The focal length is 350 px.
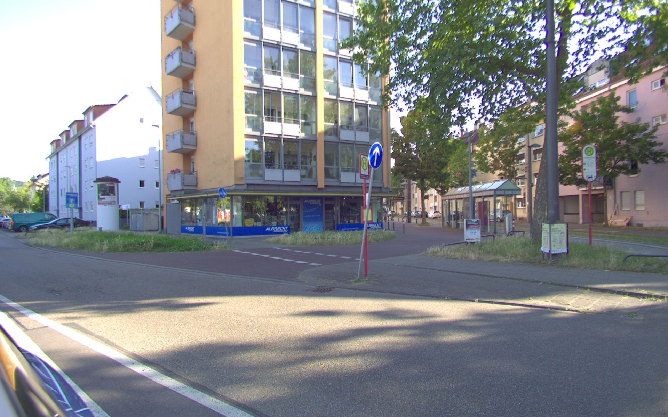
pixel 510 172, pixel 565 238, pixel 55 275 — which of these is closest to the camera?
pixel 55 275

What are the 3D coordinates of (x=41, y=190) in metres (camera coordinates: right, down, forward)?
(-65.91, -3.62, 79.69)

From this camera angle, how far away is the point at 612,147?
25.9 metres

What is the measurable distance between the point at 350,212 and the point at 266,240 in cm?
1112

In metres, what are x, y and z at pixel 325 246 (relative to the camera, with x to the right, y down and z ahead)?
(-0.16, 1.85, 16.71)

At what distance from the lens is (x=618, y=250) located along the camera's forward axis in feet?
37.1

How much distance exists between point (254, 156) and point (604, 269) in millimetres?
18353

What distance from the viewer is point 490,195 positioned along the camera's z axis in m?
21.2

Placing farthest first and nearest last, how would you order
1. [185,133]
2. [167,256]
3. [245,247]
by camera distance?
[185,133], [245,247], [167,256]

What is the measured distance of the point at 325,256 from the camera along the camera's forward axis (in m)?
13.1

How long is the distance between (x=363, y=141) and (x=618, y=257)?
51.9 feet

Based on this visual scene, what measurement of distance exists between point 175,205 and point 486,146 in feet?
114

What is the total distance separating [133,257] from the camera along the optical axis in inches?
534

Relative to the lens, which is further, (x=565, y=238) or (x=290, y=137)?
(x=290, y=137)

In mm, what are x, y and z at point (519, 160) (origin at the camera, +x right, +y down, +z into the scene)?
(24467, -5852, 44602)

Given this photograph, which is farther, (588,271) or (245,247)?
(245,247)

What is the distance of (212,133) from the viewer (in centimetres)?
2263

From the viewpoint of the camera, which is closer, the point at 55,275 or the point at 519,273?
the point at 519,273

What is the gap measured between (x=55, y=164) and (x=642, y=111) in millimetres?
81841

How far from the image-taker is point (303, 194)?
2142 centimetres

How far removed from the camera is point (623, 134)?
2559 centimetres

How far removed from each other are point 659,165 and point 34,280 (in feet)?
123

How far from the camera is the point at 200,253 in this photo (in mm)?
14359
